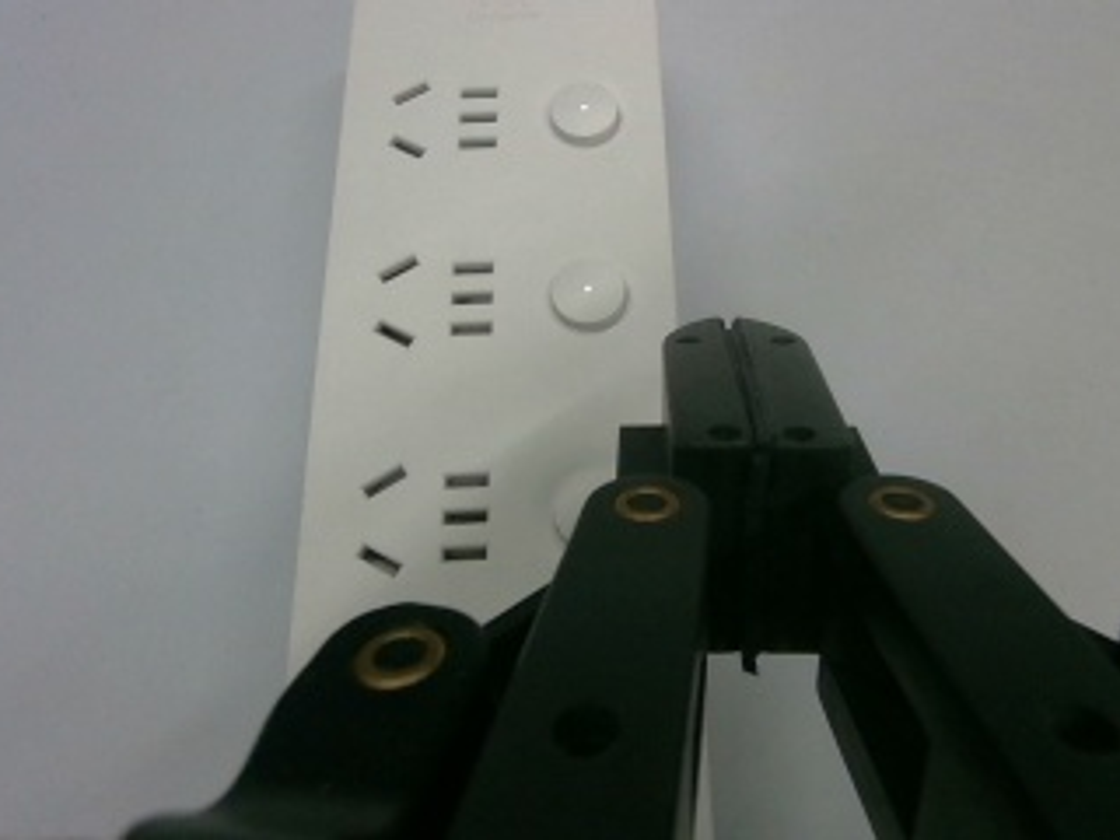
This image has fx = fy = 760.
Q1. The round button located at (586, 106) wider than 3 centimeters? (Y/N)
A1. N

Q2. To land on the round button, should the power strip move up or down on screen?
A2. up

